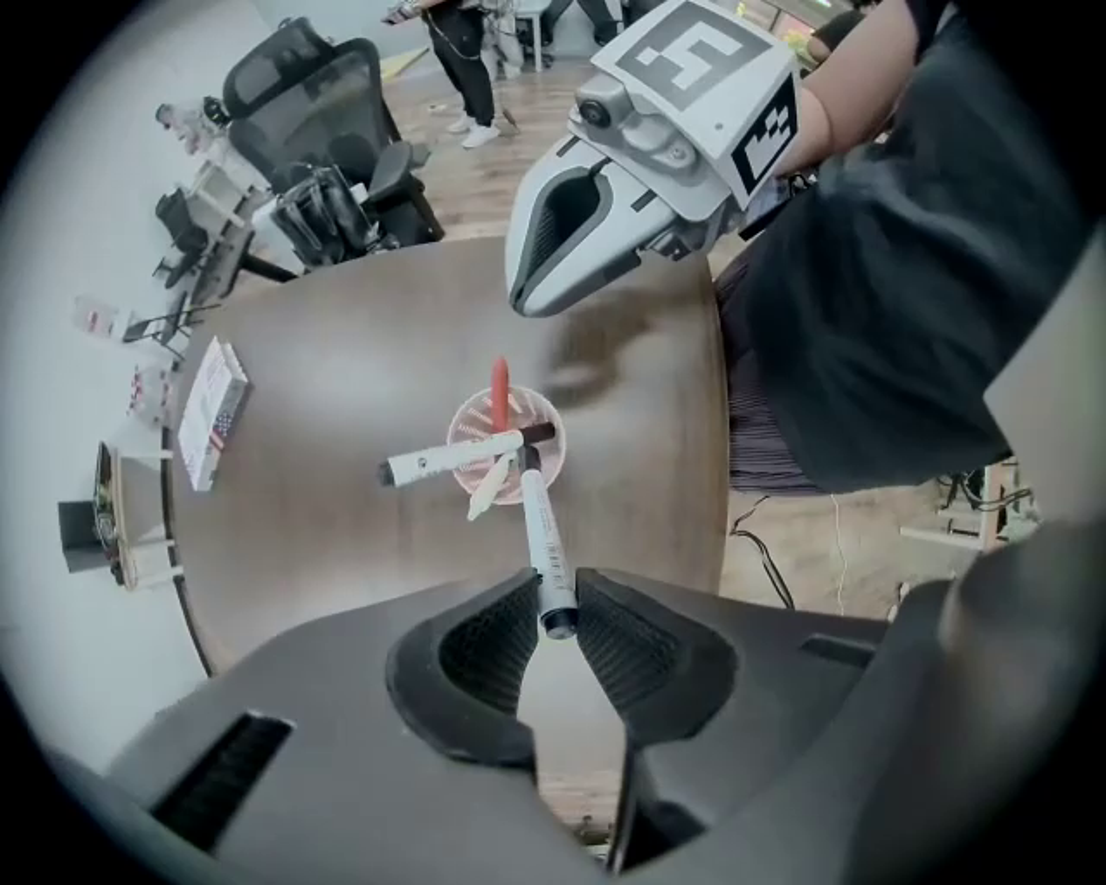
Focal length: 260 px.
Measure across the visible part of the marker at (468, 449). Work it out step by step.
Physical size ≈ 12.1 cm
Edge pixels: (378, 477), (552, 424)
Size in pixels = √((552 − 378)² + (477 − 424)²) = 182 px
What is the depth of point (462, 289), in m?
0.29
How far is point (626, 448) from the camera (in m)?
0.28
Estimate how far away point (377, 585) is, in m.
0.27
